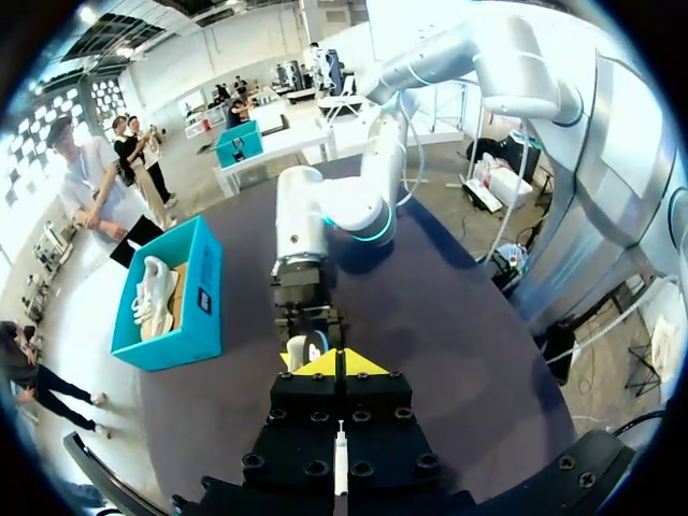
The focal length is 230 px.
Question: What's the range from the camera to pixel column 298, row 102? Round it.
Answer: The camera is separated from pixel column 298, row 102 by 4.4 metres.

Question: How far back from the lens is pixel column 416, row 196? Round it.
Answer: Relative to the camera, pixel column 416, row 196 sits at a depth of 1.9 metres.

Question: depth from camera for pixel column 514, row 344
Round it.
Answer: Pixel column 514, row 344 is at a depth of 0.4 metres.

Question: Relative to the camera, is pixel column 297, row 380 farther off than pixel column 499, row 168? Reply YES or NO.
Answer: NO

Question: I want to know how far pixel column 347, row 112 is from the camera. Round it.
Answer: From the viewpoint of this photo, pixel column 347, row 112 is 3.2 metres away.

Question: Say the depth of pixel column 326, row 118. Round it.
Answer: The camera is separated from pixel column 326, row 118 by 3.1 metres.

